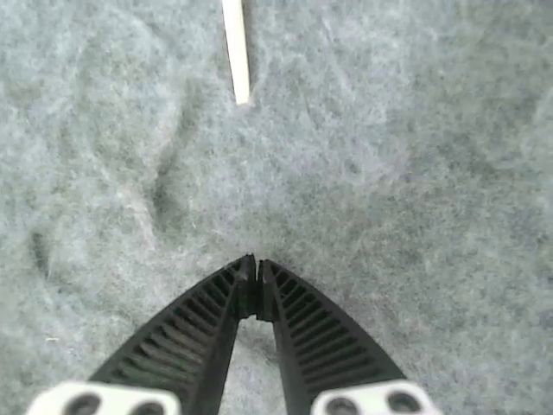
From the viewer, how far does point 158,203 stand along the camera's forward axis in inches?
5.03

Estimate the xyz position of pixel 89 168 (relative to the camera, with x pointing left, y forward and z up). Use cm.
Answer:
(6.4, 12.9, 1.3)

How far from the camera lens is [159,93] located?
0.125 meters

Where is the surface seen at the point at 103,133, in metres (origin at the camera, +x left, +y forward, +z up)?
(0.059, 0.128, 0.024)

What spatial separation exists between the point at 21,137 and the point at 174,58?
0.059 metres

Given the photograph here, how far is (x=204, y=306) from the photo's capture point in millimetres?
102

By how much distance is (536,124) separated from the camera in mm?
117

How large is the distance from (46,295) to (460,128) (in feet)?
0.480

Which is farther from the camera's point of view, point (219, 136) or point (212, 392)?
point (219, 136)

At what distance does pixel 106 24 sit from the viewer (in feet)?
0.407

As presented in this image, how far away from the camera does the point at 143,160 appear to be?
0.417 feet

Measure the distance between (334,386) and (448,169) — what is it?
2.96 inches

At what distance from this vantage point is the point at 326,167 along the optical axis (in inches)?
4.83

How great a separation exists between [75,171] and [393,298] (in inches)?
4.41

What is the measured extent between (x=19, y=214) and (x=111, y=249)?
34 millimetres

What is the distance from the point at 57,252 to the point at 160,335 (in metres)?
0.066

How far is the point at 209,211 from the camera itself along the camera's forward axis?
0.127 m

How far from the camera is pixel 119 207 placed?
12.9 centimetres

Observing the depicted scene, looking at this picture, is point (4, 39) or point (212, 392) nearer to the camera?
point (212, 392)

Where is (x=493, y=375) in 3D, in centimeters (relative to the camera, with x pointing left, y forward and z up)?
(-6.7, 12.5, -5.3)

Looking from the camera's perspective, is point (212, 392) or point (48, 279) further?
point (48, 279)
